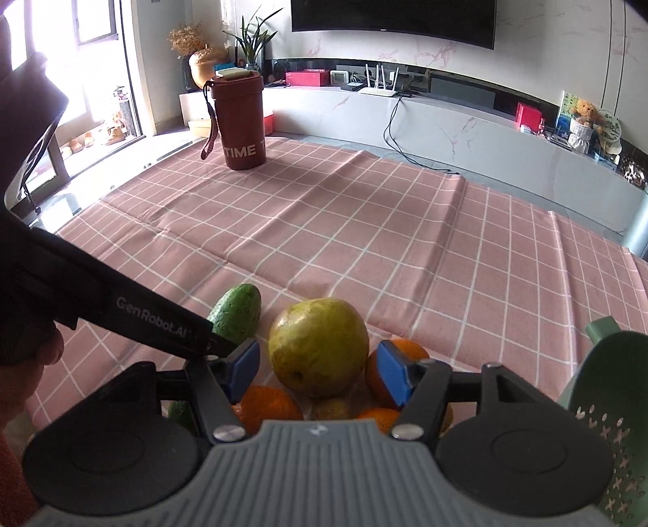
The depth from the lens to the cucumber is 211 mm.
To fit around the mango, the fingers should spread 62 mm.
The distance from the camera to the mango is 165 mm.
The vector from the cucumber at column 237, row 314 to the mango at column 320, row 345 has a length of 76 mm.
